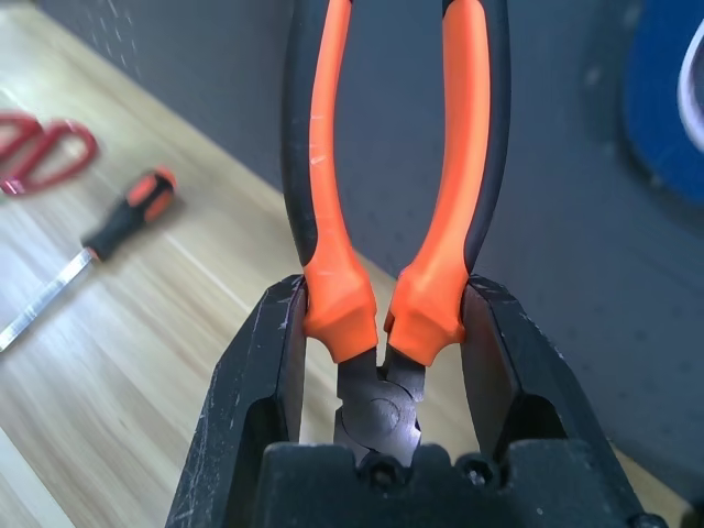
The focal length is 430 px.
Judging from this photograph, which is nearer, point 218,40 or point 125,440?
point 125,440

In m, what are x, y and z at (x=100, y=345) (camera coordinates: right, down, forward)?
(-0.145, 0.050, 0.255)

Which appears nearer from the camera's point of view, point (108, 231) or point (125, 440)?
point (125, 440)

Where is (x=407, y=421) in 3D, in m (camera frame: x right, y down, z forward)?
(0.016, 0.042, 0.114)

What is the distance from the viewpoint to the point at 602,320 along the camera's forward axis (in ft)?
0.78

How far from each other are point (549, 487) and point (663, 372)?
225mm

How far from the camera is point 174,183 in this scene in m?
0.35

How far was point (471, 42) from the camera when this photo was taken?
101 millimetres

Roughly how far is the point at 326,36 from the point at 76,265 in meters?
0.26

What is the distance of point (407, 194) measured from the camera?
0.28 m

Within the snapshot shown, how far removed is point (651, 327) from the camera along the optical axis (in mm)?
223

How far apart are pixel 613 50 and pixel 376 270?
0.662 ft

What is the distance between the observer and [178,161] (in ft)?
1.25

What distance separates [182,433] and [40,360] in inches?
3.64

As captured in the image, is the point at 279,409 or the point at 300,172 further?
the point at 300,172

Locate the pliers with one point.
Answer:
(329, 165)

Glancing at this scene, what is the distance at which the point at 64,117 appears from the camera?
38.9 centimetres

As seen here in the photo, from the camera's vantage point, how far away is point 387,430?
11.4 centimetres
